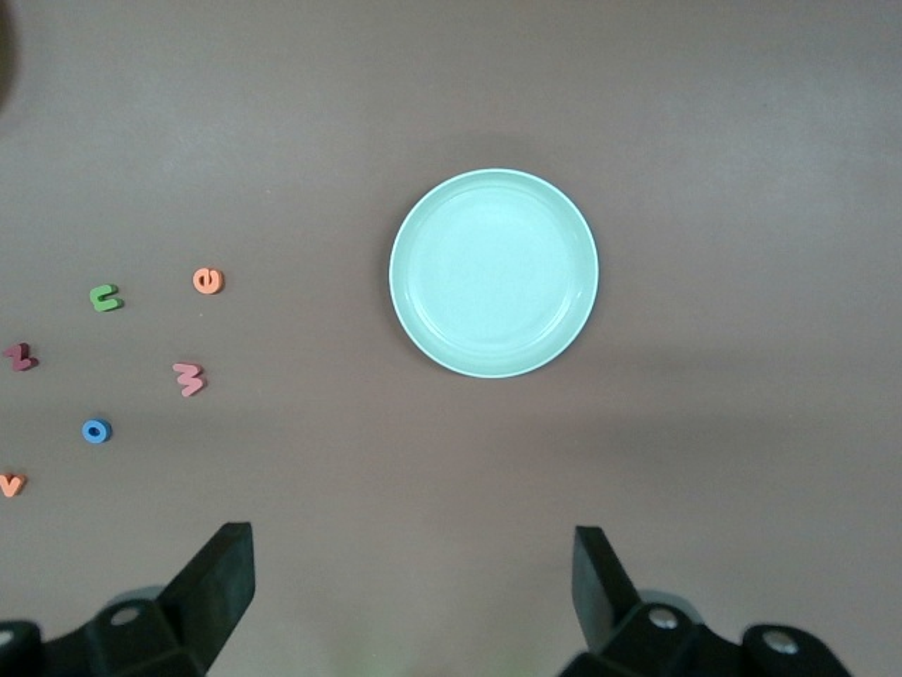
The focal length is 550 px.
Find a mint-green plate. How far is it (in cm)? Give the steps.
Pixel: (493, 268)
Endpoints: (389, 273), (598, 273)
Apparent span = 598 - 389 = 209 px
Physical span ≈ 19.8 cm
Distance from the camera = focal length × physical span / apparent span = 550 × 19.8 / 209 = 52.1 cm
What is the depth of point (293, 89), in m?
0.502
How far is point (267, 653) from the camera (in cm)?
63.1
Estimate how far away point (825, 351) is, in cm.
56.2
